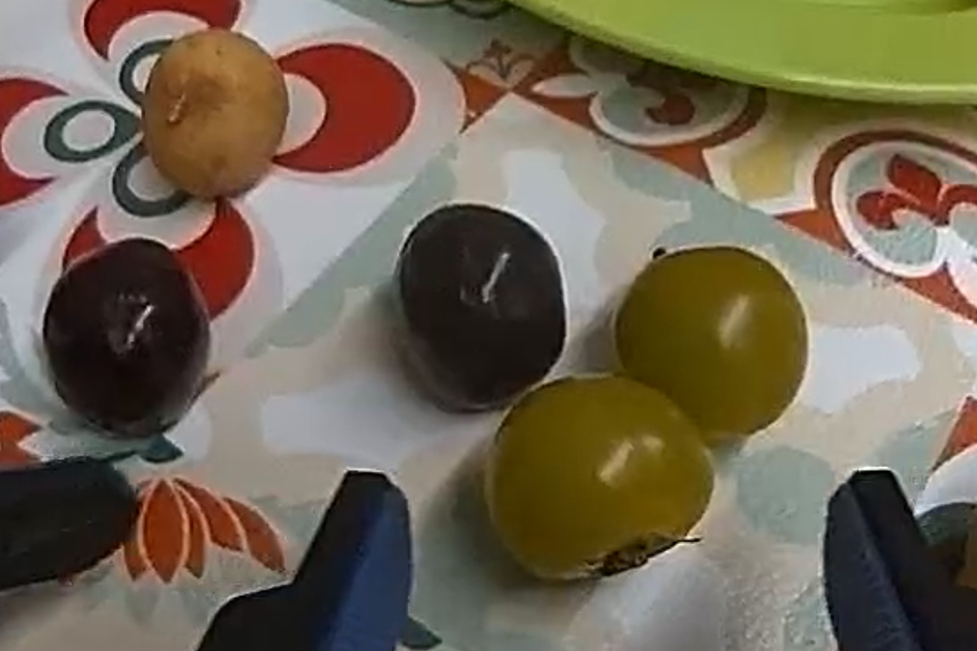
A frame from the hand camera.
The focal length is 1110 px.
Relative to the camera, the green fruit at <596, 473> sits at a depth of 13.0cm.
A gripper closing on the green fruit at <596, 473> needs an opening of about 2.8cm.
